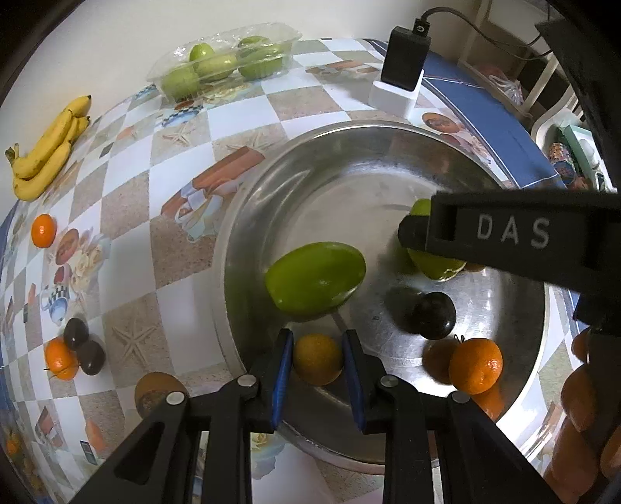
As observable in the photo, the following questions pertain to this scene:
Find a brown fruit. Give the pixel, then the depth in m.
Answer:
(156, 387), 0.123 m

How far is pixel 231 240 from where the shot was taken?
124mm

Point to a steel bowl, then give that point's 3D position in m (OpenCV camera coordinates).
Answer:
[252, 216], at (-0.037, -0.034, 0.137)

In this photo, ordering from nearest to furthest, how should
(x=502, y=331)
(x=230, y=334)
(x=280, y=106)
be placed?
(x=230, y=334), (x=502, y=331), (x=280, y=106)

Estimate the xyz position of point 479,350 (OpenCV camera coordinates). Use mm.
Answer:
(98, 46, 111)

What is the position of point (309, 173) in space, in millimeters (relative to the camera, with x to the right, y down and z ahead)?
(-3, -70, 156)

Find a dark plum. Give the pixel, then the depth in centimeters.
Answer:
[434, 315], 12.3 centimeters

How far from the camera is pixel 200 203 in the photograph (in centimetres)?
16.2

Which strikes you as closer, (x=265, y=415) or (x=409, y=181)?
(x=265, y=415)

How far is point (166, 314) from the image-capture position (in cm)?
13.9

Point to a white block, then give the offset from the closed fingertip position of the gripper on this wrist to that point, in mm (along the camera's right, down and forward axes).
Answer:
(391, 98), offset (78, -214, 57)

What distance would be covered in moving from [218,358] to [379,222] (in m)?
0.141

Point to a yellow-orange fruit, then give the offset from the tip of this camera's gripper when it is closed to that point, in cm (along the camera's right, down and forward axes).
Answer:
(317, 365), offset (0.2, 0.8, -2.6)

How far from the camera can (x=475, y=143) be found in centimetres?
20.1

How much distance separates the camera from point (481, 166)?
14.6cm

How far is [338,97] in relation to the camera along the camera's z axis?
0.686ft

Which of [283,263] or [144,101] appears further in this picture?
[144,101]

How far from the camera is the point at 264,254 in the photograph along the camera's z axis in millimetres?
146

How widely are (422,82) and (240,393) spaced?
405mm

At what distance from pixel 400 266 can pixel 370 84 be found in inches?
9.46

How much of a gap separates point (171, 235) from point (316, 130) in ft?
0.429

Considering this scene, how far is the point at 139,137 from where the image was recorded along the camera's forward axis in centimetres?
18.7
